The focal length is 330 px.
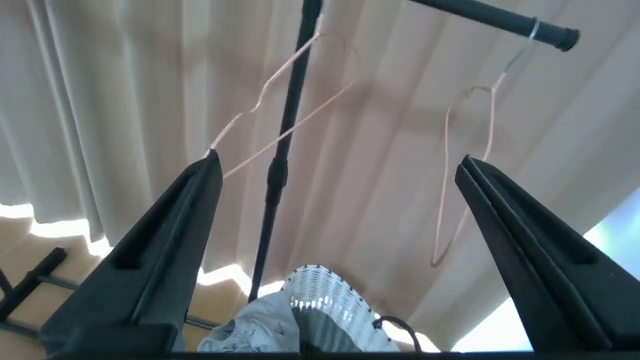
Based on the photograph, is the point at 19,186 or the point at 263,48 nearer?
the point at 263,48

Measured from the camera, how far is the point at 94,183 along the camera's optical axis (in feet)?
3.21

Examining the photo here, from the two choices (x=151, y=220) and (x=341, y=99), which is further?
(x=341, y=99)

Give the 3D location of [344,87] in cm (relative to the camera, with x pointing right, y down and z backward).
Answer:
(5.4, -20.9, -72.0)

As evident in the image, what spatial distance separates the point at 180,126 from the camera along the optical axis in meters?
0.82

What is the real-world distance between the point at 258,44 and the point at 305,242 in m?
0.65

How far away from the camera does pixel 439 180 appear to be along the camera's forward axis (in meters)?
0.85

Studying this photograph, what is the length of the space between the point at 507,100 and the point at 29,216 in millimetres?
1482

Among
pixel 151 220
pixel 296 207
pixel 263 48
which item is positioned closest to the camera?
pixel 151 220

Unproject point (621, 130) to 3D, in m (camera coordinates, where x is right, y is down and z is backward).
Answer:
(0.634, -0.109, -0.678)

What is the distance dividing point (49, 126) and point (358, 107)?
817 millimetres

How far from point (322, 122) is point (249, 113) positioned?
0.574 ft

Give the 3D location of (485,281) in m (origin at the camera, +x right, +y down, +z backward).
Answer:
(0.495, 0.298, -0.969)

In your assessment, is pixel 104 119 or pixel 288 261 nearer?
pixel 104 119

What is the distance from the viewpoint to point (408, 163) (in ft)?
2.73

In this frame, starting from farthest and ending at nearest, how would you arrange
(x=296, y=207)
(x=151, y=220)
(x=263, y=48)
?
(x=296, y=207) > (x=263, y=48) > (x=151, y=220)

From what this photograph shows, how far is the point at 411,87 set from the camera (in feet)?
2.31

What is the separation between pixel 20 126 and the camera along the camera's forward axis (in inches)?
33.27

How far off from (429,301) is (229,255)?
2.371ft

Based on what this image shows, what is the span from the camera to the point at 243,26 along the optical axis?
65.1 cm

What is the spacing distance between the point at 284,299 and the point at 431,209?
47.8cm

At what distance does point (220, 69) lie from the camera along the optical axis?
0.72 metres

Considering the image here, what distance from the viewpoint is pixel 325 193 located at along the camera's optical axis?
93.7cm
